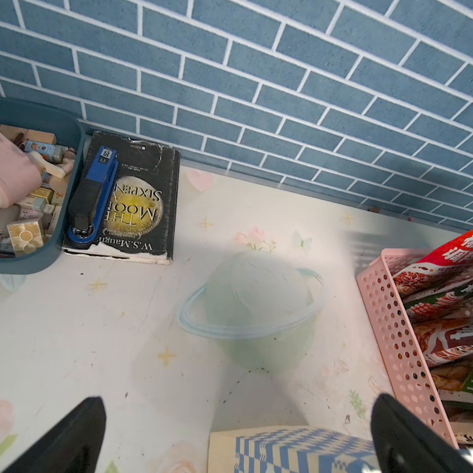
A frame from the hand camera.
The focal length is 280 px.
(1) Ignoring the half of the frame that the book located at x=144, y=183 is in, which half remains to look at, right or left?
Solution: right
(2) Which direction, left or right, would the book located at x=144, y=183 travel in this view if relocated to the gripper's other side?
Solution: right
